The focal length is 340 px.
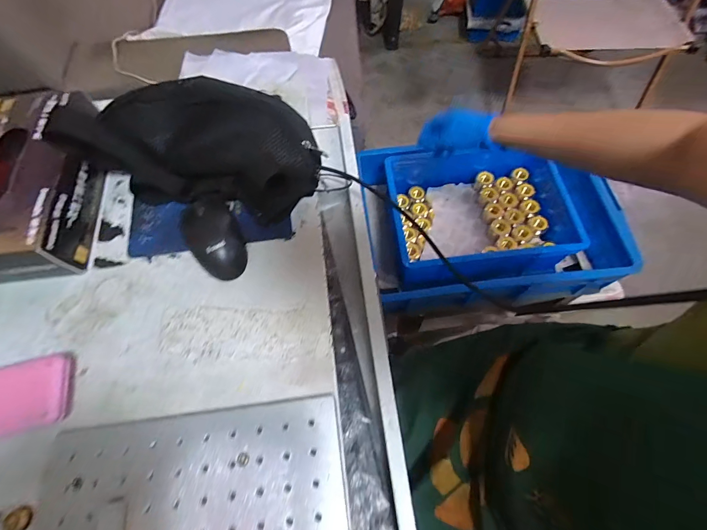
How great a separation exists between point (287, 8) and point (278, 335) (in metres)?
1.13

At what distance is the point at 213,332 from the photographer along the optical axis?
36.5 cm

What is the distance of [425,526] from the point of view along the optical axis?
39.1 centimetres

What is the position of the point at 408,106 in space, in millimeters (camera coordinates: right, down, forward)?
(231, -658, 1400)

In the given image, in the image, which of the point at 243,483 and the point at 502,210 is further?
the point at 502,210

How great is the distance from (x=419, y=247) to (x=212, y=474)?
0.55 metres

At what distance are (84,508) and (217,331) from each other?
0.593ft

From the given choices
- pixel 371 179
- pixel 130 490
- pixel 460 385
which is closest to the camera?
pixel 130 490

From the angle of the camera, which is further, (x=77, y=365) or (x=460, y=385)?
(x=460, y=385)

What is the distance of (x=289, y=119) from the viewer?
0.44 metres

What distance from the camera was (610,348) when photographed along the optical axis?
0.38m

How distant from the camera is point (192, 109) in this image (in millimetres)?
383

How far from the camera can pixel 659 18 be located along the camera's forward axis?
114.4cm

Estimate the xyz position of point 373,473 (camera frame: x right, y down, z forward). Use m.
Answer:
(0.022, 0.222, 0.359)

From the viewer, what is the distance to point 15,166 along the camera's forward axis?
14.57 inches

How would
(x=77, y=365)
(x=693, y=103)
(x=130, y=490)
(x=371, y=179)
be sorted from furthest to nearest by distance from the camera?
(x=693, y=103) > (x=371, y=179) > (x=77, y=365) > (x=130, y=490)

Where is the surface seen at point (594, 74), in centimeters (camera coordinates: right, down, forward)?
(99.8, -78.9, 139.3)

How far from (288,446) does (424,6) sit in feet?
6.12

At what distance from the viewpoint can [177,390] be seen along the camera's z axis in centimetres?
34.0

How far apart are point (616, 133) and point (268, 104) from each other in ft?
1.35

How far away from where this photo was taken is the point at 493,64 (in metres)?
1.60

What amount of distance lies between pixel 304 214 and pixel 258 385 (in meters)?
0.20
